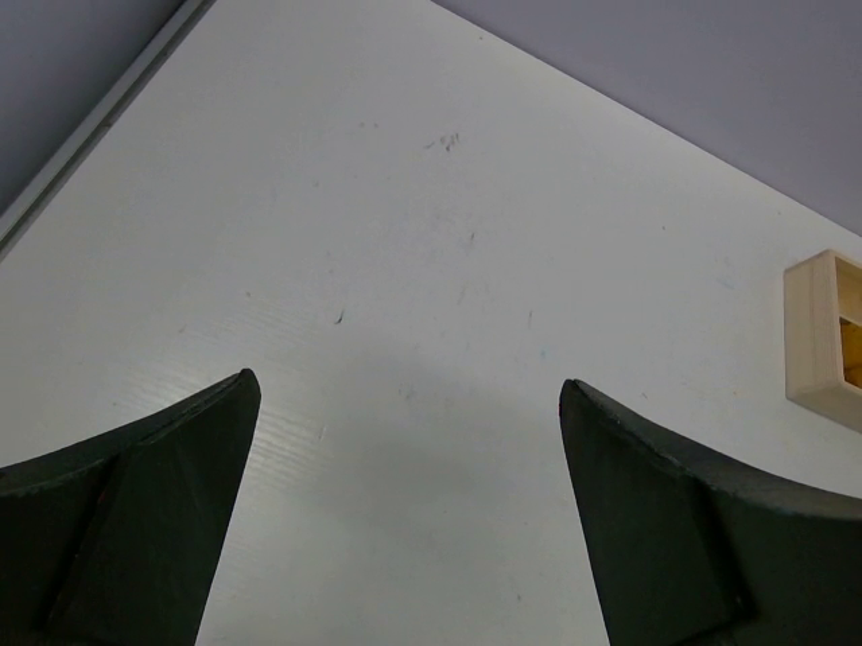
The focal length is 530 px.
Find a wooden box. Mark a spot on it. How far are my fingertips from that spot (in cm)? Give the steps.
Where the fingertips would meet: at (408, 389), depth ≈ 14.9 cm
Wooden box: at (824, 285), depth ≈ 53.3 cm
Ahead = object depth - fingertip depth = 53.3 - 14.9 = 38.4 cm
Right of the fingertips ≈ 41.1 cm
Down from the fingertips ≈ -5.9 cm
Distance = sqrt(ahead^2 + right^2 + down^2) = sqrt(38.4^2 + 41.1^2 + (-5.9)^2) = 56.6 cm
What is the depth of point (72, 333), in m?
0.35
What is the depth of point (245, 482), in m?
0.35
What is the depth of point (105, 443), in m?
0.09
